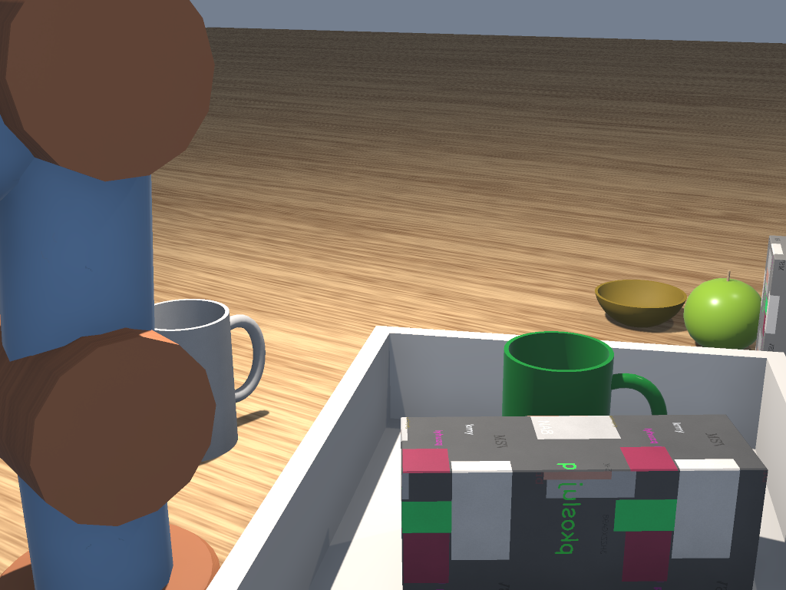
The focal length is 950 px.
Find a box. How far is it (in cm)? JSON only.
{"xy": [579, 503], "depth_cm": 51.5}
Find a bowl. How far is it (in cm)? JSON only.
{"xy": [640, 297], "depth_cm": 98.6}
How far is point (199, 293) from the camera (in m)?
1.06
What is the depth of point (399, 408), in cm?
74.2
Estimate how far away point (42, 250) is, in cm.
41.1
